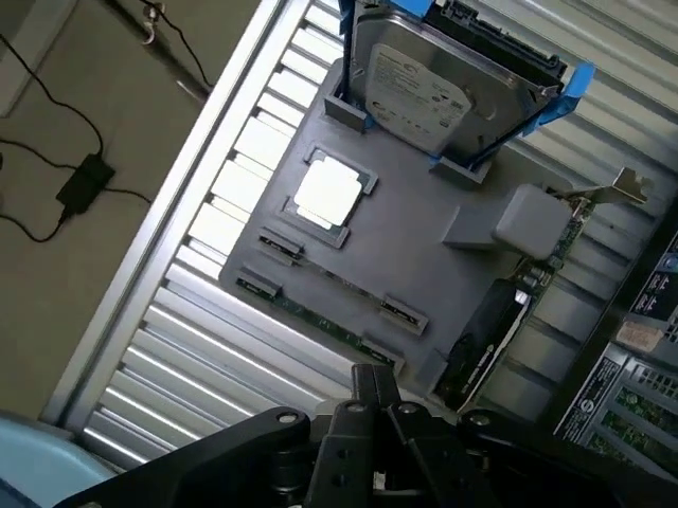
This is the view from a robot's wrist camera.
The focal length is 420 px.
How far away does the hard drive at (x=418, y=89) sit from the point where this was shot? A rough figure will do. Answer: Approx. 23 cm
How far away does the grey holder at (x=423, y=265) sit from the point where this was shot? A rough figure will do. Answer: Approx. 33 cm
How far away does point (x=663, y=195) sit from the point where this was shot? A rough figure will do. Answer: Approx. 33 cm
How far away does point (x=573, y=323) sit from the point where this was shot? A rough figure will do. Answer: Approx. 34 cm
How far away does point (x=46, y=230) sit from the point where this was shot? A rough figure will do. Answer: Approx. 120 cm
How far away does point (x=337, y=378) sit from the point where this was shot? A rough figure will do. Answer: Approx. 34 cm
